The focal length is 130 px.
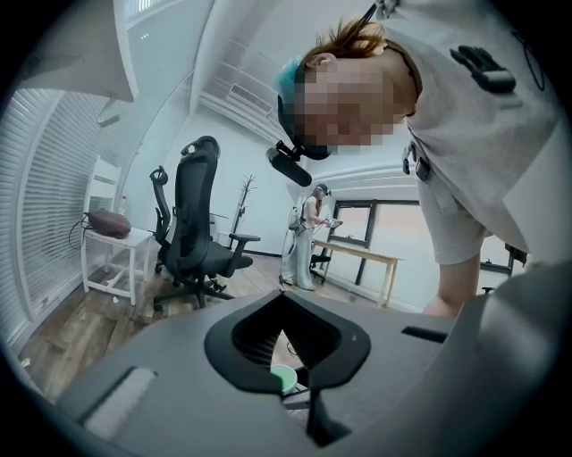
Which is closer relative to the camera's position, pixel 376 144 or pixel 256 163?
pixel 376 144

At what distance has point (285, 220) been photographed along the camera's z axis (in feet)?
11.93

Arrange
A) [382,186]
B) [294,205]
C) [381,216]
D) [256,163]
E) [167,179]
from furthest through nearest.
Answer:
[294,205] > [256,163] > [381,216] > [382,186] > [167,179]

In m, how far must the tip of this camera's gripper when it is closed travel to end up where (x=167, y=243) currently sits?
0.87

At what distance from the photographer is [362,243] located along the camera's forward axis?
2476 millimetres

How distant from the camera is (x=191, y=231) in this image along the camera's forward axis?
0.68 m

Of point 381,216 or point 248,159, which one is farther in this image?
point 248,159

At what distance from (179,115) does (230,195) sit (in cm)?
173.7

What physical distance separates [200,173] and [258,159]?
2705mm

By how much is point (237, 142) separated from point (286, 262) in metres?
2.74

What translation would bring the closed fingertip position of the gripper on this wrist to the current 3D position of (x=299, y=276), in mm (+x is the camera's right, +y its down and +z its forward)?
(215, 697, 1718)

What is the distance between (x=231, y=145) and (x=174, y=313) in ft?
9.99

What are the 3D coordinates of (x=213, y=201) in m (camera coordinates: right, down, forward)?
(-1.416, -0.443, 2.505)

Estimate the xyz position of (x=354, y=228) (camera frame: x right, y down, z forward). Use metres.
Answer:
(1.516, 0.101, 2.720)

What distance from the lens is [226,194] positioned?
8.717ft

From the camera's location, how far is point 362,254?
149.7cm

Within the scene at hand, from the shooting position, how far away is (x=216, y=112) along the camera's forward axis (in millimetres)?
2308

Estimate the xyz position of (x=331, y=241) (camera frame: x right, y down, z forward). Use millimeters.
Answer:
(1113, 428, 3078)

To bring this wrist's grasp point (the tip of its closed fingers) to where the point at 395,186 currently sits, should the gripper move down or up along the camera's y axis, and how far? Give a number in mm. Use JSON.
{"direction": "up", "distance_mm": 680}

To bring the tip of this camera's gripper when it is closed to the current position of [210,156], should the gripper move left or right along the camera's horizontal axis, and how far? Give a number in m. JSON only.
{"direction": "left", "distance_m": 0.359}

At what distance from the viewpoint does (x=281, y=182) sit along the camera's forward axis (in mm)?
3487

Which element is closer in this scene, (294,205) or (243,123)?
(243,123)

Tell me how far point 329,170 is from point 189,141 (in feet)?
10.25

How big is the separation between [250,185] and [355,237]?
256.1 cm

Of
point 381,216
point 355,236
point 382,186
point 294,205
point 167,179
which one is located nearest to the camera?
point 167,179

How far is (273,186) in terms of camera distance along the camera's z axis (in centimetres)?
334.4

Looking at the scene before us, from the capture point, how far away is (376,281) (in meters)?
2.10
